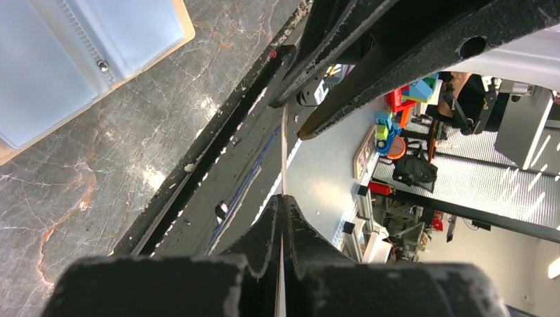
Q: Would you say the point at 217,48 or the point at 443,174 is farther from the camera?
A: The point at 443,174
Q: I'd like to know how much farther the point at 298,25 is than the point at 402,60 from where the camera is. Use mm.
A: About 267 millimetres
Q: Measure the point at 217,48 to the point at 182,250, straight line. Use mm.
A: About 191 millimetres
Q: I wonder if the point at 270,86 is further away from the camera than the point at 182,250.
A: Yes
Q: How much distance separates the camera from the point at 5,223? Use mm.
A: About 168 millimetres
